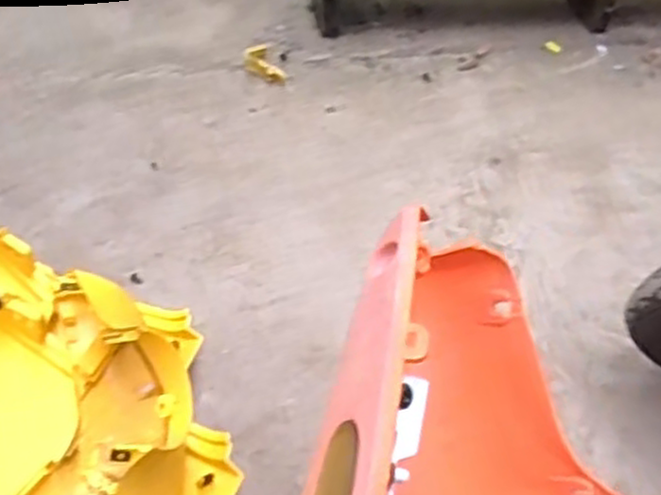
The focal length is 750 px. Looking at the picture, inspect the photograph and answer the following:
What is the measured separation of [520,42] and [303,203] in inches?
26.11

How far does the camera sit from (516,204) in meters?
1.158

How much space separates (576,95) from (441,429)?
1170 millimetres

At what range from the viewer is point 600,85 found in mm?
1426

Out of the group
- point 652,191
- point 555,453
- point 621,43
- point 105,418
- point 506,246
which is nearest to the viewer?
point 555,453

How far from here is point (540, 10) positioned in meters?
1.595

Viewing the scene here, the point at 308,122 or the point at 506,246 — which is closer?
the point at 506,246

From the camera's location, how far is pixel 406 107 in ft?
4.332

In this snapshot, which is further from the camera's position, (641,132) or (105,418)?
(641,132)

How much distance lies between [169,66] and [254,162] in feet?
1.049

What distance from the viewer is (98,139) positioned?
1.189 metres

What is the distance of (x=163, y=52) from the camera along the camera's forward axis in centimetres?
139.1

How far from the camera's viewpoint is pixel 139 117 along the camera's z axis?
1234mm

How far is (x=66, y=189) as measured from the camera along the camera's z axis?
1103 mm

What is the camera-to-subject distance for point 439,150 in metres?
1.242

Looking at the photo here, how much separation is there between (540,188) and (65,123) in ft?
2.507

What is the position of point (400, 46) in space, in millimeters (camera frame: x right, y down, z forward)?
(135, -387, 1456)

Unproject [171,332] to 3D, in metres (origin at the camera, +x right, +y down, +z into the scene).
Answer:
(-0.186, 0.100, 0.875)

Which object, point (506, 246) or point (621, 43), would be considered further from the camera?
point (621, 43)

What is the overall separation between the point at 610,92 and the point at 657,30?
24.7 cm

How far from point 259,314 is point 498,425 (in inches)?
25.59

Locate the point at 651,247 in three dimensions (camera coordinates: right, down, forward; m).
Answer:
(0.480, -0.001, 1.145)

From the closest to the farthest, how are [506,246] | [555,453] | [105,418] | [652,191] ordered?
1. [555,453]
2. [105,418]
3. [506,246]
4. [652,191]
